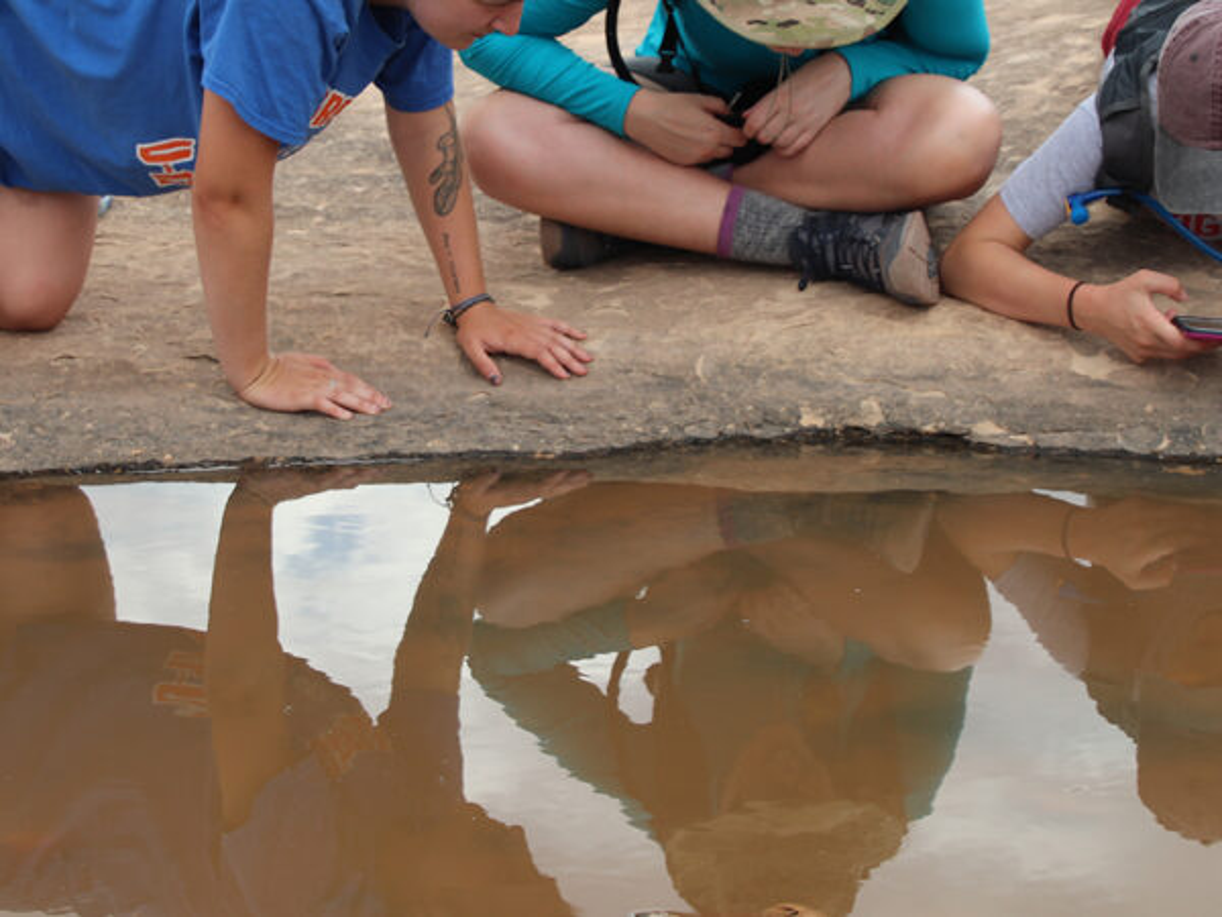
1. The hiking boot at column 868, row 253 is how far from the camera (m)? Format: JSON
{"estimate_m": 2.51}
2. I wonder if the gray sock is further away from the camera than the point at column 797, row 551. Format: JSON
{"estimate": true}
3. Kindly provide the distance between the gray sock at column 758, row 227 and the point at column 797, row 551. Measure in m. Format: JSON
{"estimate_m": 0.62}
4. What's the range from the camera to the point at column 587, row 473 (m)? Format: JSON
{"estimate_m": 2.29}
5. If I'm looking through this camera, how far away is the point at column 715, row 51 (m)? Format: JSON
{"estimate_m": 2.67}
